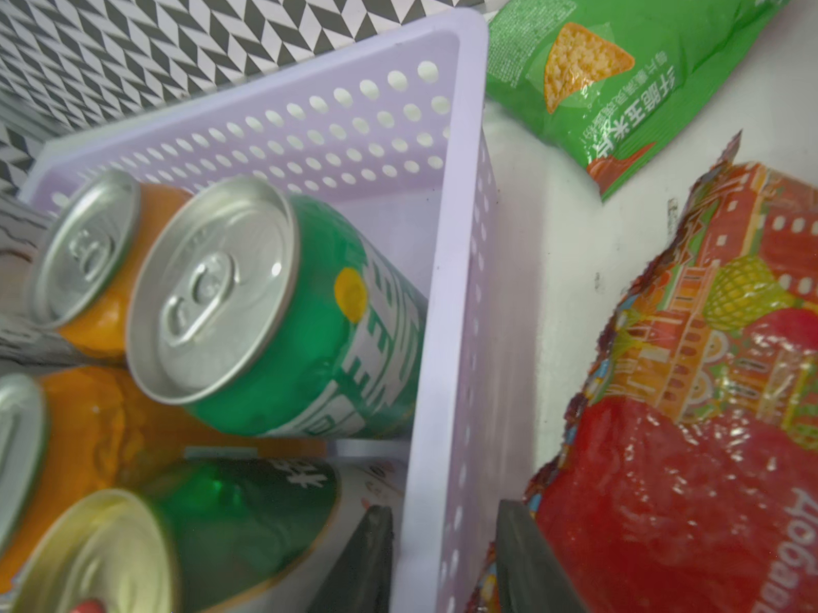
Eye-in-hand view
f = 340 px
- Would you agree or disagree with calling it a mistake to say the orange can near (115, 216) is right of the gripper from the camera's view?
A) agree B) disagree
- A
- Should a stitched panorama frame go on the left or right edge to reveal more space on the orange can near (115, 216)'s side of the gripper?
A) left B) right
- A
